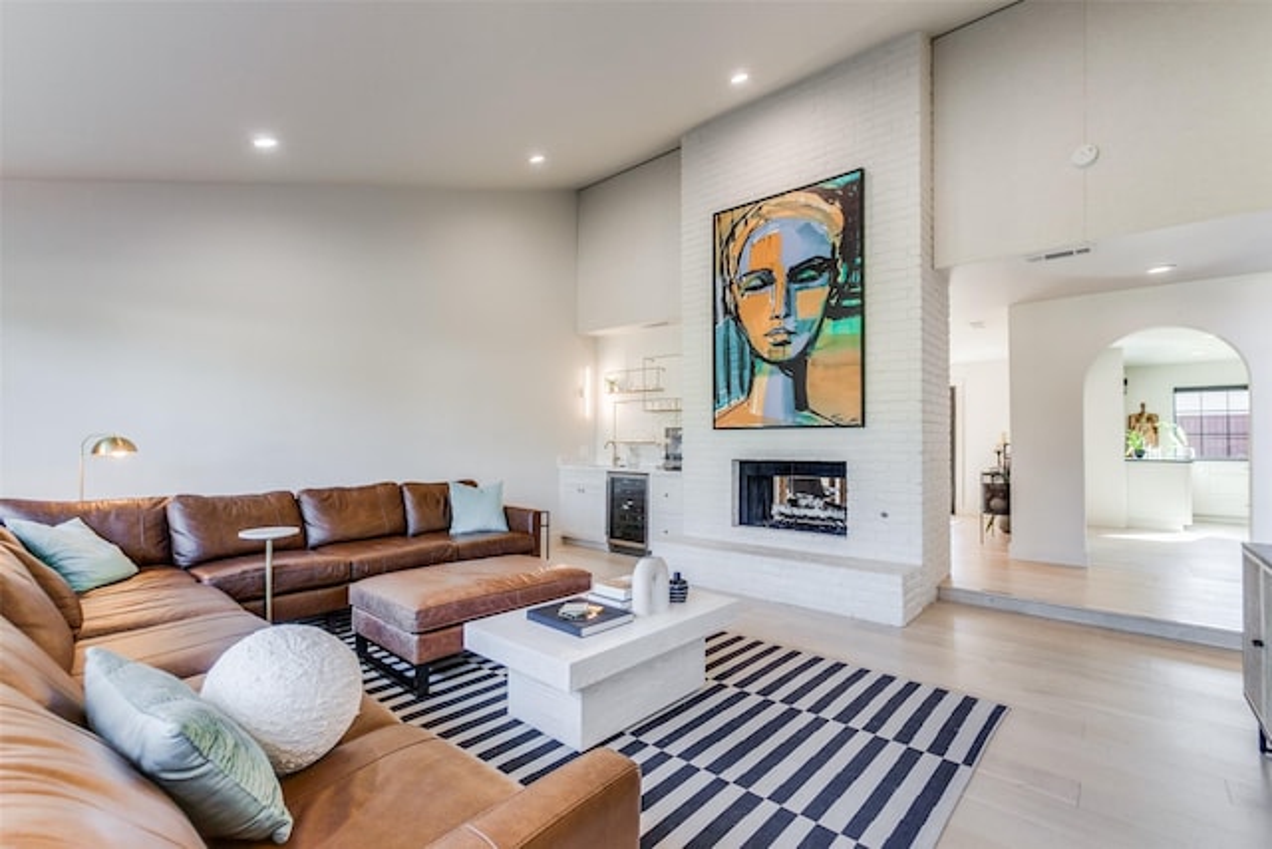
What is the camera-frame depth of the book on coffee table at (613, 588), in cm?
292.0
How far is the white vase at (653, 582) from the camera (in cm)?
278.1
